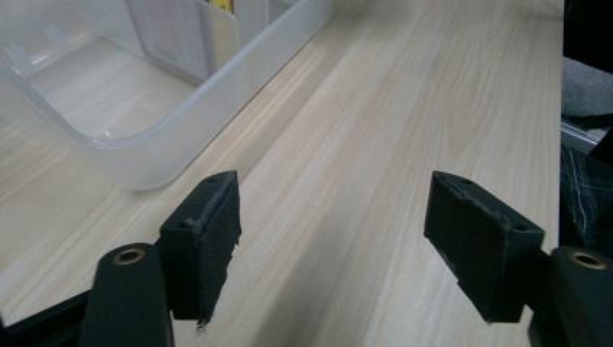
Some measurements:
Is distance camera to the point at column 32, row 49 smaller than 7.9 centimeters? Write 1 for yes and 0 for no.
0

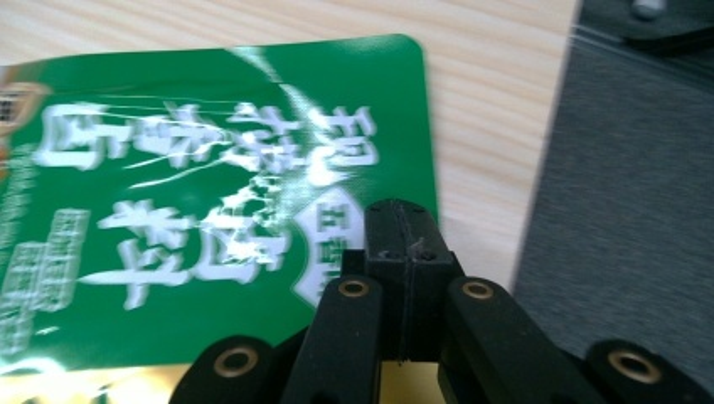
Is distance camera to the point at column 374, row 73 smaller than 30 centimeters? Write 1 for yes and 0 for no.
1

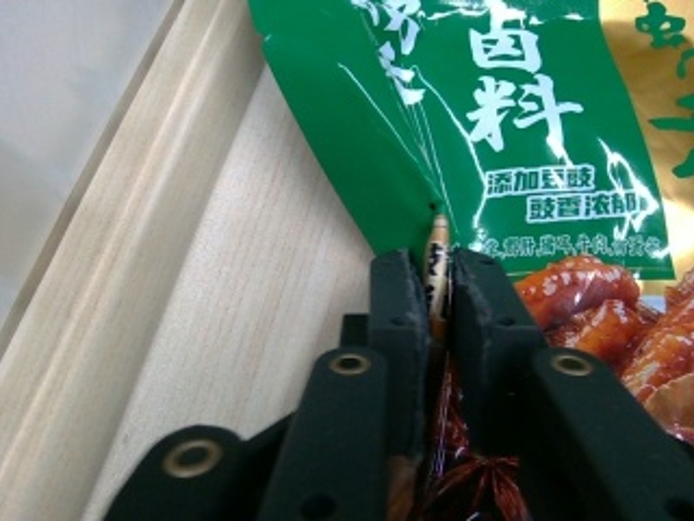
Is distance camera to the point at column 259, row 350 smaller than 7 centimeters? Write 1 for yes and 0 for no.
0

